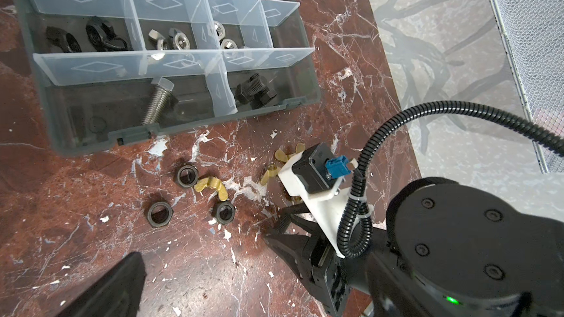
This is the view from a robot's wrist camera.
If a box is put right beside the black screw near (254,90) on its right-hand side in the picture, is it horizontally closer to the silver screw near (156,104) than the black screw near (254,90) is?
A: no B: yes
A
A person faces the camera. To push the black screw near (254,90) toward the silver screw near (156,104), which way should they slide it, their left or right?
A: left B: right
B
